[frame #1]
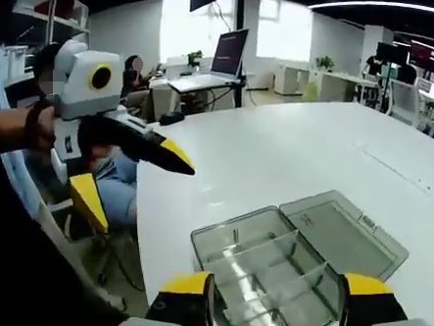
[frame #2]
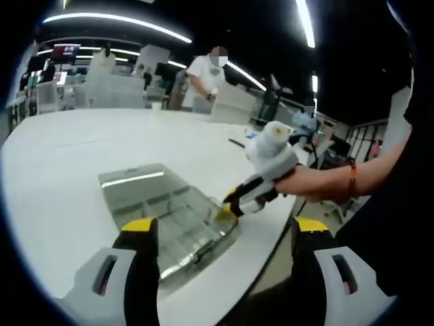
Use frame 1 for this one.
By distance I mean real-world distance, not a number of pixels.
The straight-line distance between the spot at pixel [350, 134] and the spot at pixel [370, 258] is 52 cm.
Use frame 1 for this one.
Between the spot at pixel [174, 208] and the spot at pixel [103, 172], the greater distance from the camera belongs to the spot at pixel [103, 172].
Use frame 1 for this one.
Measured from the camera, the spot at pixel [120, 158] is 98 cm away.
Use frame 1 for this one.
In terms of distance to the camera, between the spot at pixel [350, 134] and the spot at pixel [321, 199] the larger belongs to the spot at pixel [350, 134].
